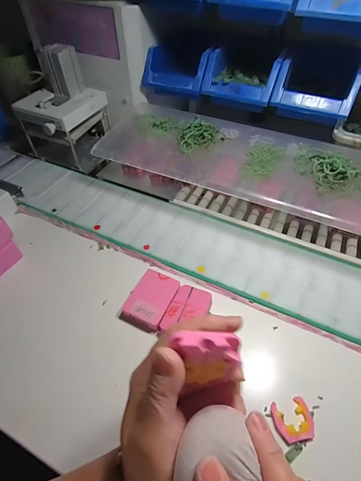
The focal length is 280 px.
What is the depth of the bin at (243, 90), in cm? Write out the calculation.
Edge pixels: (206, 66), (274, 85)
Physical size ≈ 12.8 cm
Size in the image = √((274 − 206)² + (85 − 66)²) = 71 px
Distance = focal length × physical size ÷ size in the image = 280 × 12.8 ÷ 71 = 50.5 cm
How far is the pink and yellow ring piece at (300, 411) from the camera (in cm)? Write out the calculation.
Edge pixels: (296, 396), (307, 441)
Physical size ≈ 5.0 cm
Size in the image = √((307 − 296)² + (441 − 396)²) = 46 px
Distance = focal length × physical size ÷ size in the image = 280 × 5.0 ÷ 46 = 30.4 cm
